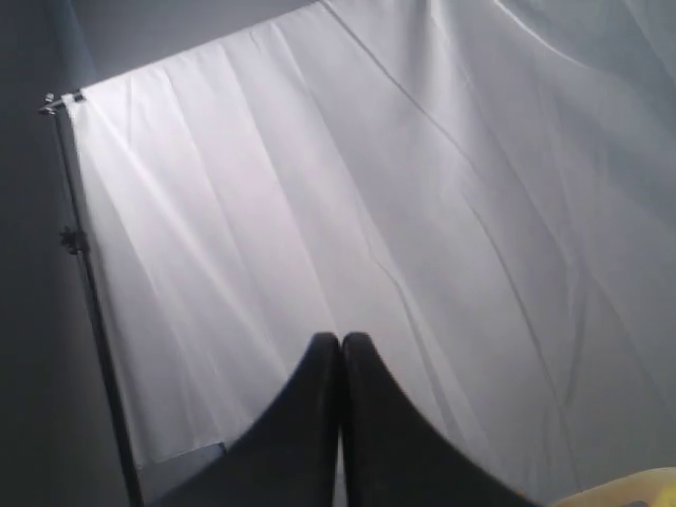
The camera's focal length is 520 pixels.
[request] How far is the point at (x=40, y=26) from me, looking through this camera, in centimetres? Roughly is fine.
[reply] The point at (x=40, y=26) sits about 111 centimetres away.
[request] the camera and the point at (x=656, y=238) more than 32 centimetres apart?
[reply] yep
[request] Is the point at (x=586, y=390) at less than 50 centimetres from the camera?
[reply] nope
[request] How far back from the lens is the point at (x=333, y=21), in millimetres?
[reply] Depth: 933 millimetres.
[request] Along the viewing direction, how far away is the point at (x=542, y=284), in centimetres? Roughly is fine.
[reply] 81 centimetres.
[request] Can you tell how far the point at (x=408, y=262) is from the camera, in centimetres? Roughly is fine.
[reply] Its depth is about 86 centimetres.
